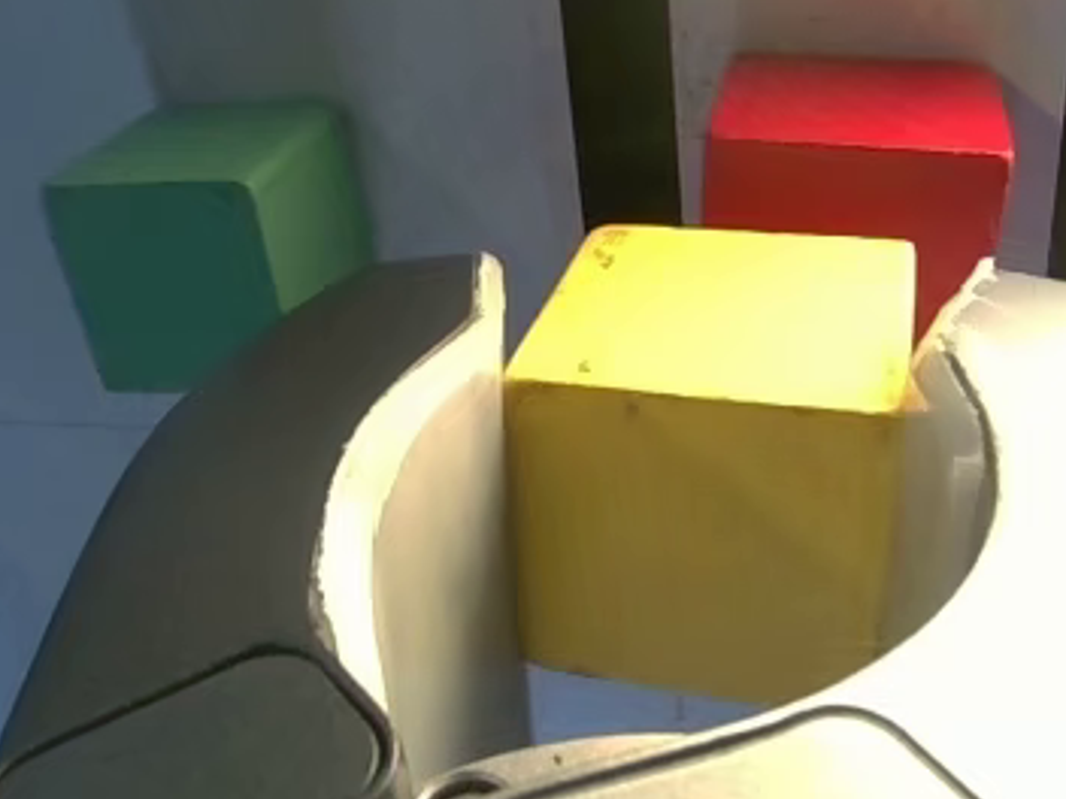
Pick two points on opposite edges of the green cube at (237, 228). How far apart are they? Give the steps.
Actual span ~ 5.4 cm
Edges: (70, 284), (361, 187)
Apparent span = sqrt((361 - 70)**2 + (284 - 187)**2) = 307 px
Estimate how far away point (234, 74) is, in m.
0.22
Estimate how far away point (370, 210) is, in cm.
22.4
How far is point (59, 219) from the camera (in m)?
0.19
